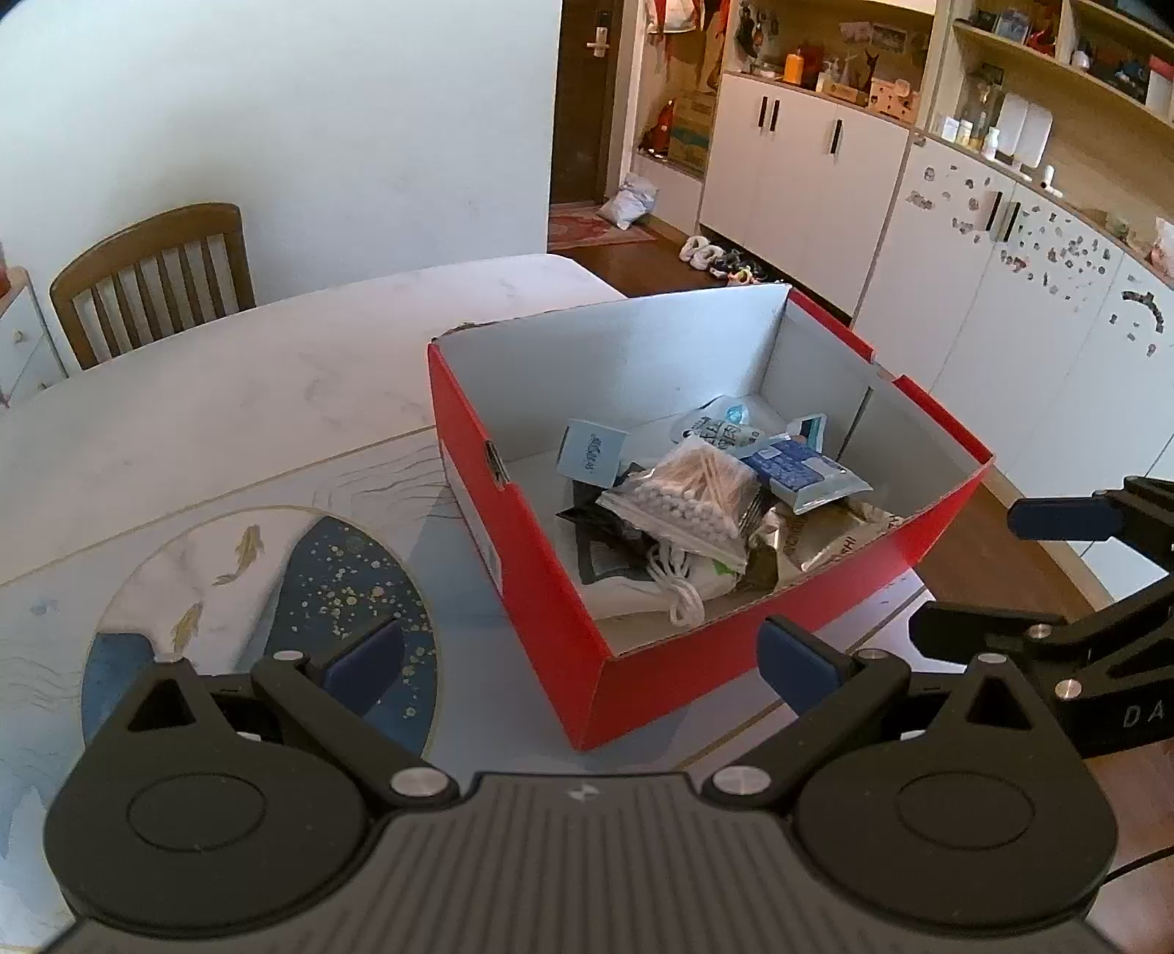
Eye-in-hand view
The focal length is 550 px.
The small light blue box is approximately 3.2 centimetres in width.
From the camera's viewpoint, the closer of the small light blue box and the white table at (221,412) is the small light blue box.
The depth of the wooden chair is 81.3 centimetres.
